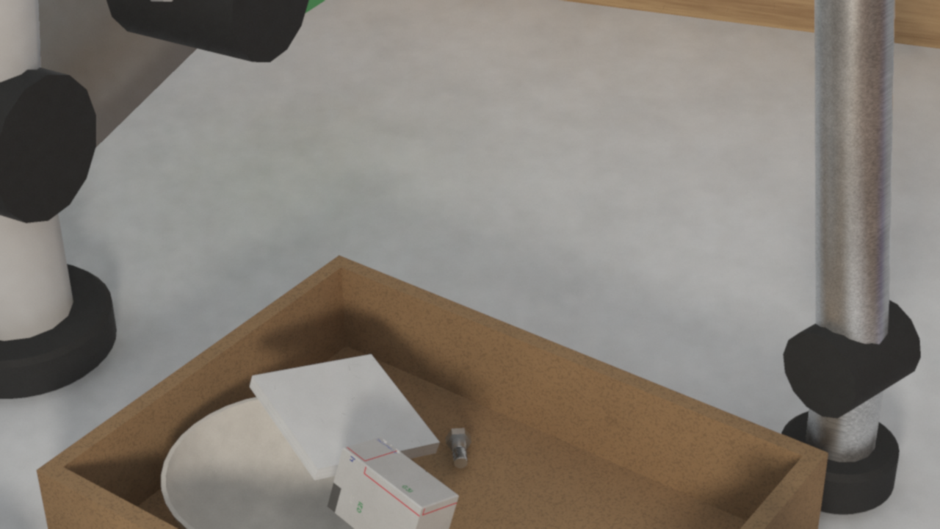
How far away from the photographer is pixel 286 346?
1246 mm

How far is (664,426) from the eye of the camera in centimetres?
114.8

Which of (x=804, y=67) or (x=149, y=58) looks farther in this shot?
(x=149, y=58)

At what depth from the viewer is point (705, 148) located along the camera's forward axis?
1562mm

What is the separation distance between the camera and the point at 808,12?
1.747 meters

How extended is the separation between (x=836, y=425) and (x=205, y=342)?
48.7 cm

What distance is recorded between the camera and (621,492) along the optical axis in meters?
1.168

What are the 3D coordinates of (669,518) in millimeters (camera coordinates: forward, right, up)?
(1146, 133, -169)

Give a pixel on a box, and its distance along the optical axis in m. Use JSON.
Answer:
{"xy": [388, 490], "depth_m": 1.024}

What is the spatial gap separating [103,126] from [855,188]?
0.960m

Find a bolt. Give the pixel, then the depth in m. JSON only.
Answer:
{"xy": [459, 446], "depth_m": 1.191}

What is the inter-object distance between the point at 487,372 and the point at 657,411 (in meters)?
0.142

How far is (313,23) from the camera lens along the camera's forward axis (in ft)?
5.872

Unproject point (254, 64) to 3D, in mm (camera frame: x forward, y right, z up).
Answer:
(1713, -215, 199)

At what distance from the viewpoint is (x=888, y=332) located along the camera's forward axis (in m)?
1.102

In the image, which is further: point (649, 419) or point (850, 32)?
point (649, 419)

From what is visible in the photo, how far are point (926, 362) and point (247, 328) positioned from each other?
0.506 metres

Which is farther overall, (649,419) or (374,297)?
(374,297)

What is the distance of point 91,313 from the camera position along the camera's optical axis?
1.296m
